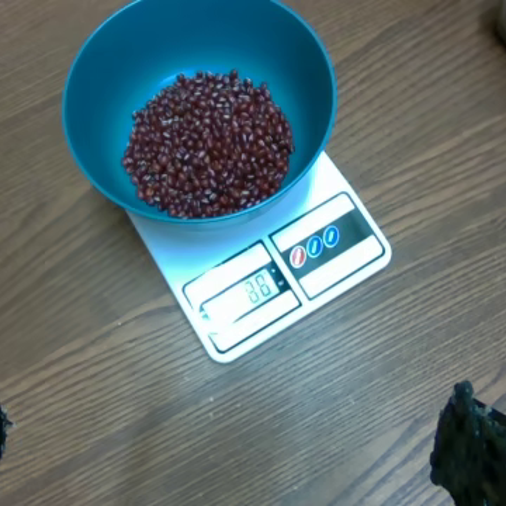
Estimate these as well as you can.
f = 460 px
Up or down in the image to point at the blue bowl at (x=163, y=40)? Up
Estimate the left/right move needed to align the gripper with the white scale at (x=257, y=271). Right 23 millimeters
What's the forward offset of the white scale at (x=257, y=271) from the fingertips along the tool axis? 218 millimeters
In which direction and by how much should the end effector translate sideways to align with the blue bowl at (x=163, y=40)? Left 45 millimeters
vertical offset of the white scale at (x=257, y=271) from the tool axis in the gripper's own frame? Down 83 millimeters
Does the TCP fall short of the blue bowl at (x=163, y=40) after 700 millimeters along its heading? Nope
